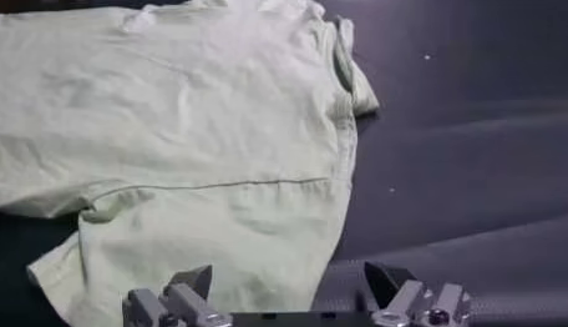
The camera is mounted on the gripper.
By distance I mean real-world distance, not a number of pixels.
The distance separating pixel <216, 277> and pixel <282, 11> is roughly 17.4 inches.
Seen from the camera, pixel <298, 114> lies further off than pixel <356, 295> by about 5.6 inches.
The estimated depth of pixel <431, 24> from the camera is 20.6 inches.
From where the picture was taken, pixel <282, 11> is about 22.9 inches away.
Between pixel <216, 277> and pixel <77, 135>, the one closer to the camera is pixel <216, 277>.
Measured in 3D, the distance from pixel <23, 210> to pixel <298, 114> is 9.3 inches.
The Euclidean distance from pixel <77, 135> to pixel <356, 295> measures 10.5 inches.
